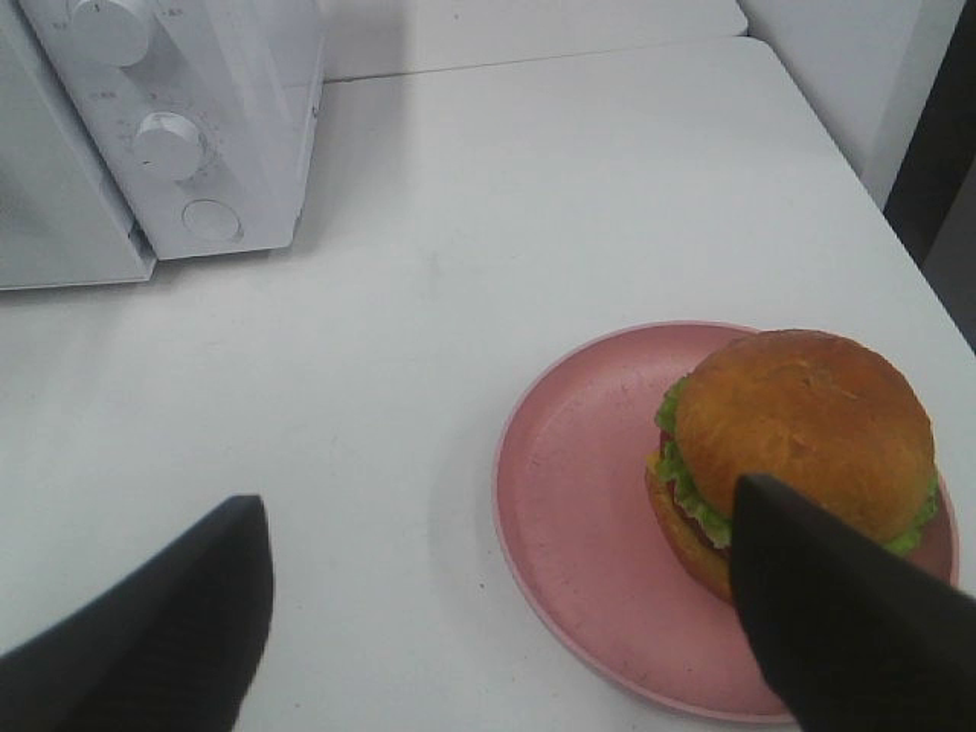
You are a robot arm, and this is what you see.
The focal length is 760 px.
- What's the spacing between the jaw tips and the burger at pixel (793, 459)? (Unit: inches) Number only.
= 6.9
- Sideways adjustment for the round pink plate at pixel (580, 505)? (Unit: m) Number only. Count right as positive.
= 0.047
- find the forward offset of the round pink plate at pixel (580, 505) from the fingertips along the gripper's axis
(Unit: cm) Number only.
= 23.2
